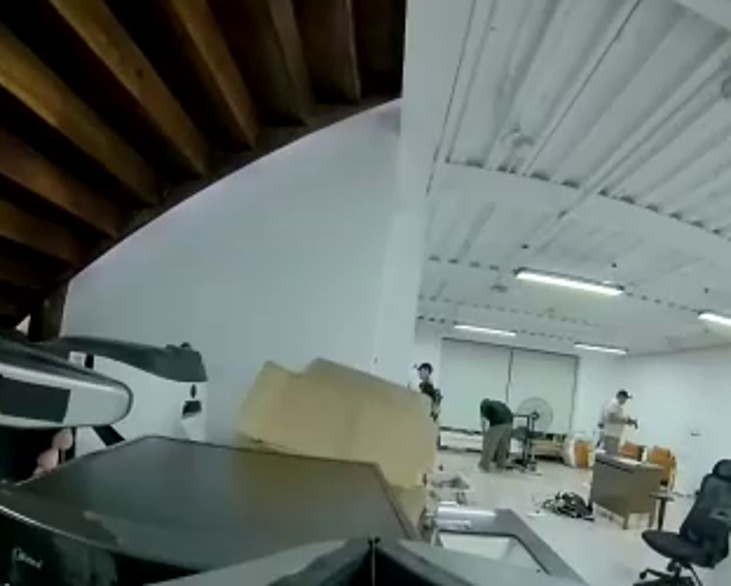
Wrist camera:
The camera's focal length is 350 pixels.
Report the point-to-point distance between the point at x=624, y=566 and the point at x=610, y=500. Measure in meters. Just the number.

1.47

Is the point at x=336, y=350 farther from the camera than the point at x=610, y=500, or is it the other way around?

point at x=610, y=500

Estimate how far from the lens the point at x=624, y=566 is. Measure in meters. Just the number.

2.02

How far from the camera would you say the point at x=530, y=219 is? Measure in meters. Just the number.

2.91

